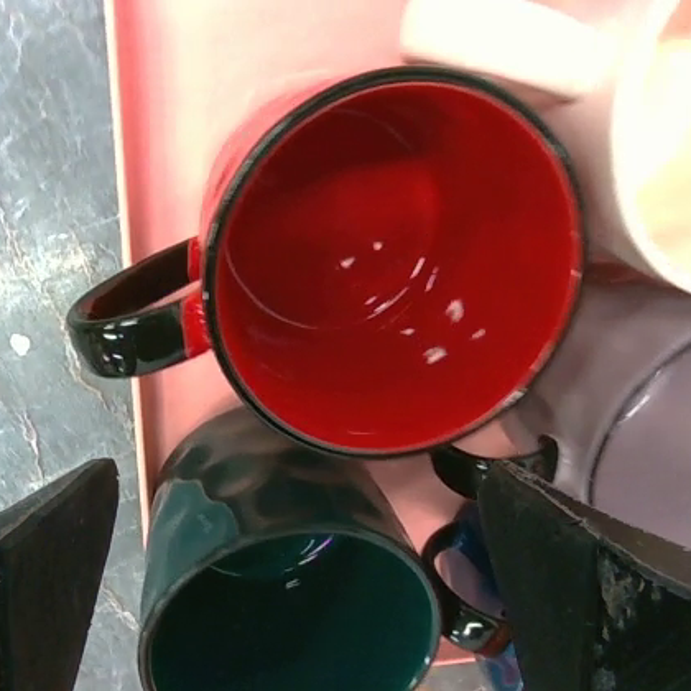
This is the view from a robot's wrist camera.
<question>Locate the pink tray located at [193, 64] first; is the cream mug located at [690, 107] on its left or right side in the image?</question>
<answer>right</answer>
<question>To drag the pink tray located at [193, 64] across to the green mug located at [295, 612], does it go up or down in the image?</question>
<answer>down</answer>
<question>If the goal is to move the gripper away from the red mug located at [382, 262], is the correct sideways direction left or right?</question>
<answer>left</answer>
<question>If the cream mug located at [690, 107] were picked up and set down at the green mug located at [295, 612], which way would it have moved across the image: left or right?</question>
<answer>left</answer>
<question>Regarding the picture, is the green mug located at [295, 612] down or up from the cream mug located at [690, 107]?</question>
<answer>down</answer>
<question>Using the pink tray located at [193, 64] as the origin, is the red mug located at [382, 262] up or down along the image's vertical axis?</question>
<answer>down</answer>
